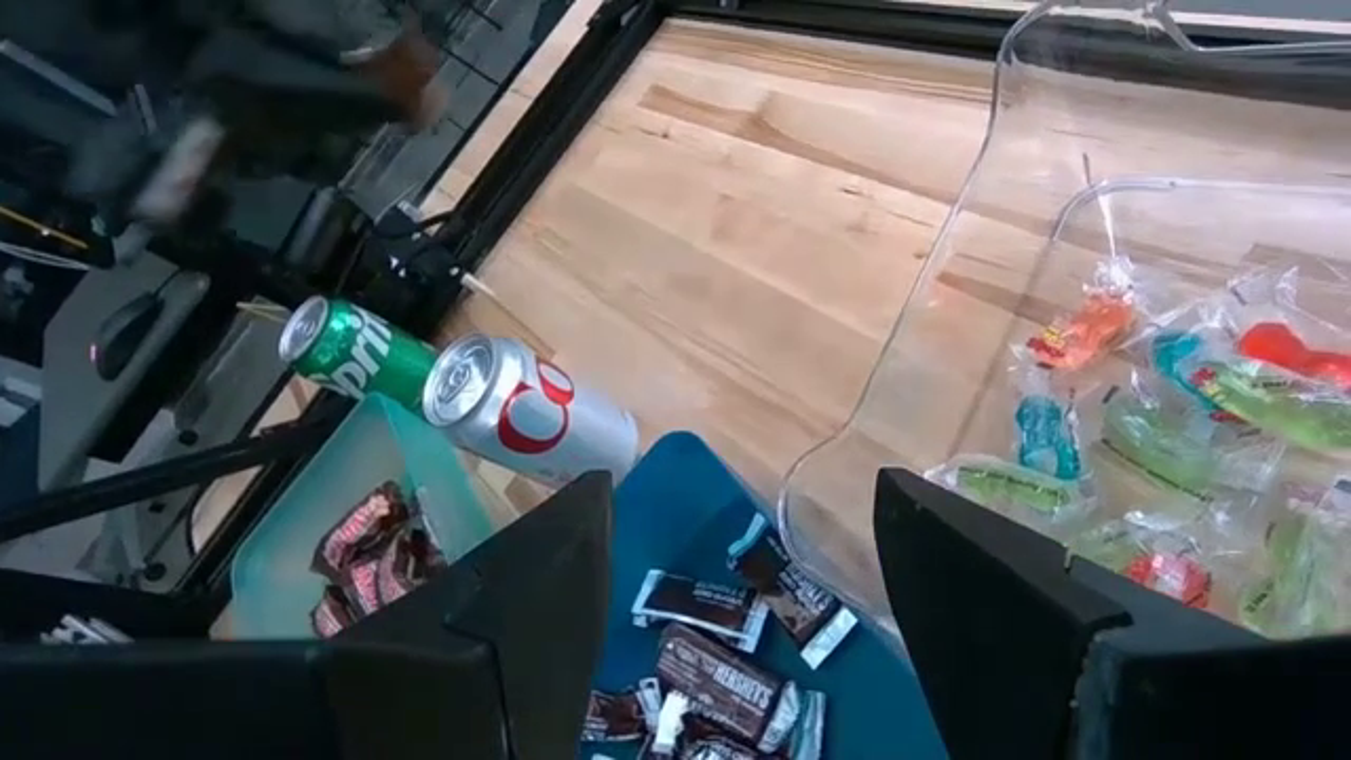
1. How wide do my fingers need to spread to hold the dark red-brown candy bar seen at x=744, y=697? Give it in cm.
3.0 cm
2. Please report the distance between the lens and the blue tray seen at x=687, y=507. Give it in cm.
37.2 cm
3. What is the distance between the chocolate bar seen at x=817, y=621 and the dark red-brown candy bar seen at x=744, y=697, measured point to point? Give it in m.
0.048 m
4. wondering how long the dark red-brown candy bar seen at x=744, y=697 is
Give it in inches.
2.9 in
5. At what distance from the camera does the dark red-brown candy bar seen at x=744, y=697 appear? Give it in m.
0.309 m
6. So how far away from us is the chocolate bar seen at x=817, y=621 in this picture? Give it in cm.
31.6 cm
